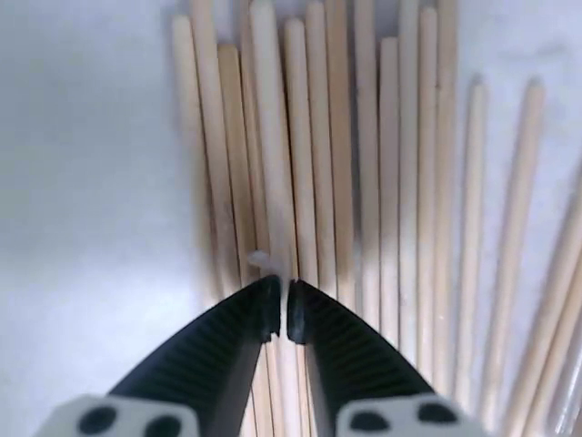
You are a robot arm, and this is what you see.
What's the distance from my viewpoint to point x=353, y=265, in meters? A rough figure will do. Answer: 0.13
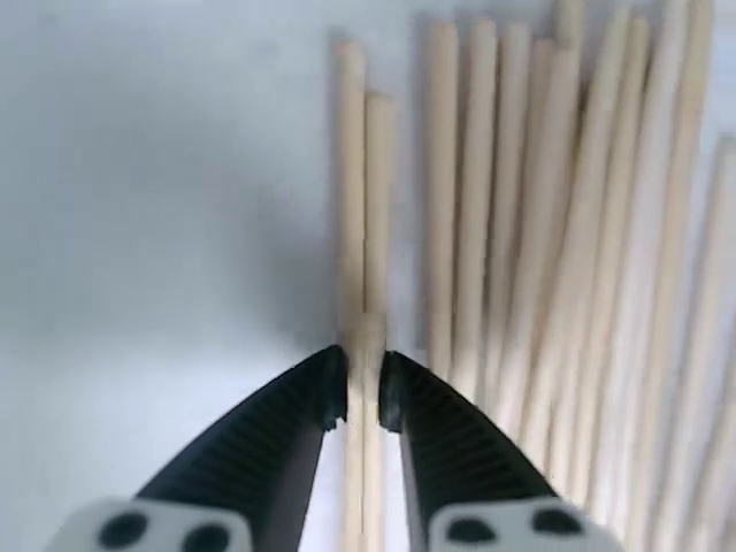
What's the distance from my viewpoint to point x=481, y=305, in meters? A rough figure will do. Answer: 0.13
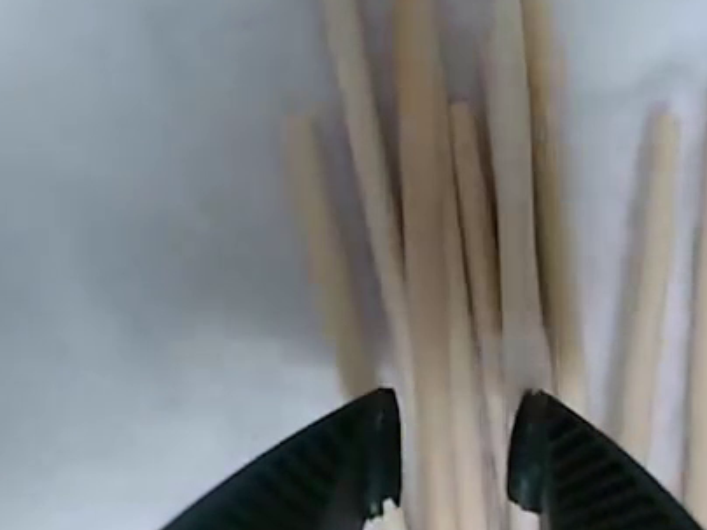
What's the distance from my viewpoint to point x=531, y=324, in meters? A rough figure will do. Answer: 0.14
